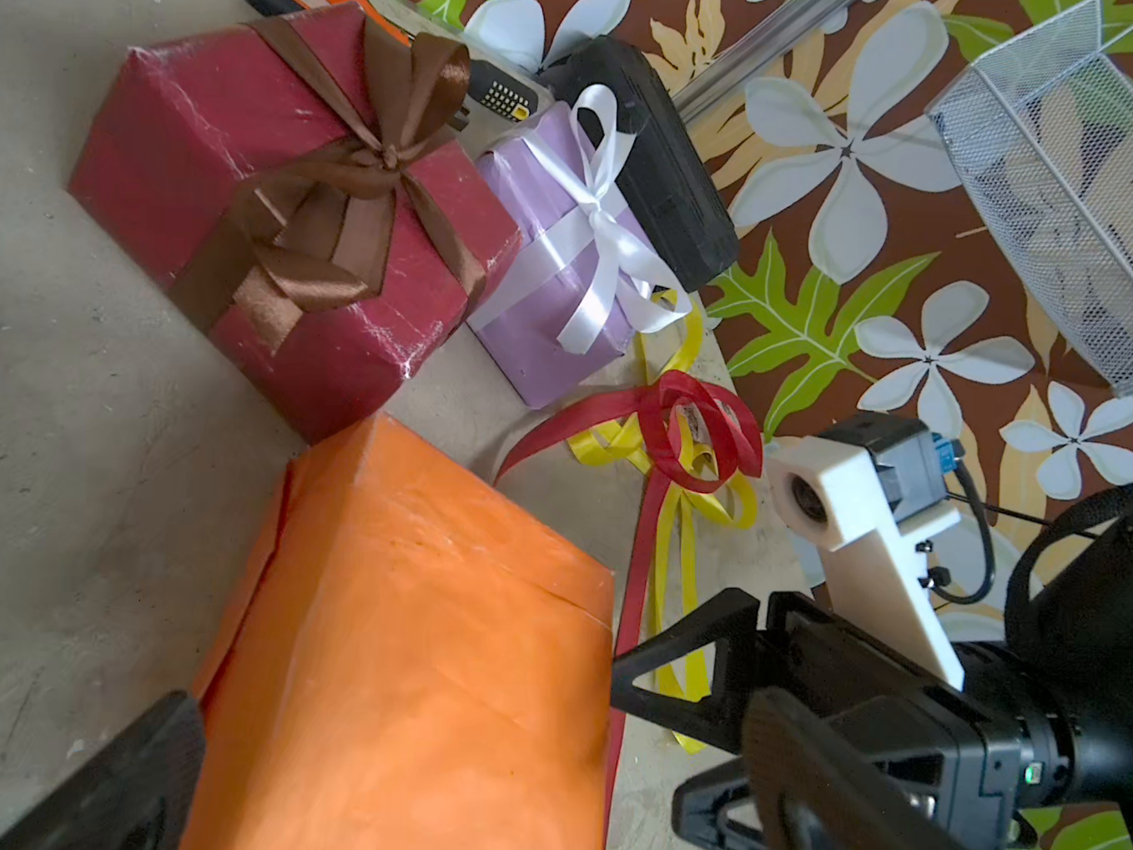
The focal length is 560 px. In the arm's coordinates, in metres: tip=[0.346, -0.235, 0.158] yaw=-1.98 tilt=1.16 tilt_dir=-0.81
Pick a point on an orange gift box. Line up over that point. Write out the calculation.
Orange gift box: pixel (400, 691)
Spot straight below the gripper: (303, 736)
Offset right in the image ~ 0.028 m
Offset up in the image ~ 0.011 m
Image right, in the arm's axes = (cos(yaw), sin(yaw)) = (cos(-1.98), sin(-1.98)) = (-0.398, -0.917)
Image up, in the arm's axes = (-sin(yaw), cos(yaw)) = (0.917, -0.398)
Move = offset right * image right + offset up * image up = 0.028 * (-0.398, -0.917) + 0.011 * (0.917, -0.398) = (-0.001, -0.030) m
New position = tip + move = (0.346, -0.235) + (-0.001, -0.030) = (0.345, -0.265) m
Distance to move = sqrt((-0.001)**2 + (-0.030)**2) = 0.030 m
Lined up before moving (within 0.02 m)? 0.030 >= 0.02, so no
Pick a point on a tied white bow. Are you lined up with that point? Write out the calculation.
Tied white bow: pixel (589, 225)
Spot straight below the gripper: (303, 736)
Offset right in the image ~ 0.130 m
Offset up in the image ~ 0.250 m
Image right, in the arm's axes = (cos(yaw), sin(yaw)) = (cos(-1.98), sin(-1.98)) = (-0.398, -0.917)
Image up, in the arm's axes = (-sin(yaw), cos(yaw)) = (0.917, -0.398)
Move = offset right * image right + offset up * image up = 0.130 * (-0.398, -0.917) + 0.250 * (0.917, -0.398) = (0.178, -0.219) m
New position = tip + move = (0.346, -0.235) + (0.178, -0.219) = (0.524, -0.454) m
Distance to move = sqrt(0.178**2 + (-0.219)**2) = 0.282 m
Lined up (within 0.02 m)? 0.282 >= 0.02, so no
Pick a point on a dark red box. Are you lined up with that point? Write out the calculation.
Dark red box: pixel (211, 113)
Spot straight below the gripper: (303, 736)
Offset right in the image ~ -0.063 m
Offset up in the image ~ 0.166 m
Image right, in the arm's axes = (cos(yaw), sin(yaw)) = (cos(-1.98), sin(-1.98)) = (-0.398, -0.917)
Image up, in the arm's axes = (-sin(yaw), cos(yaw)) = (0.917, -0.398)
Move = offset right * image right + offset up * image up = -0.063 * (-0.398, -0.917) + 0.166 * (0.917, -0.398) = (0.177, -0.008) m
New position = tip + move = (0.346, -0.235) + (0.177, -0.008) = (0.523, -0.243) m
Distance to move = sqrt(0.177**2 + (-0.008)**2) = 0.177 m
Lined up (within 0.02 m)? 0.177 >= 0.02, so no
